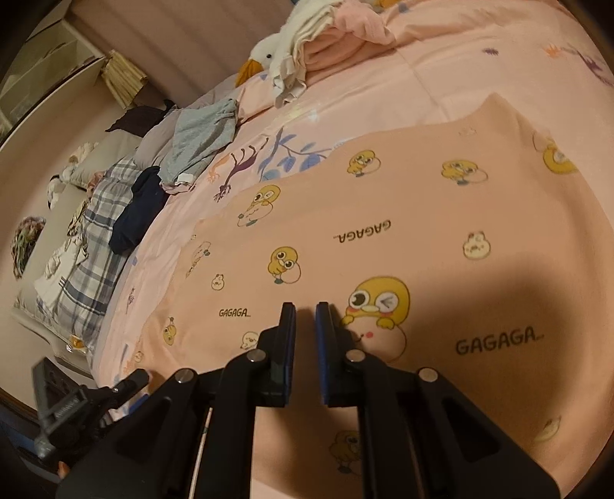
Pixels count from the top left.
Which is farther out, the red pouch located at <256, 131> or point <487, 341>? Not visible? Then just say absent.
absent
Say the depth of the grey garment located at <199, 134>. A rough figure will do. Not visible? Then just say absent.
Around 0.52 meters.
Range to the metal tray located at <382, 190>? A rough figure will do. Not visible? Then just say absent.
absent
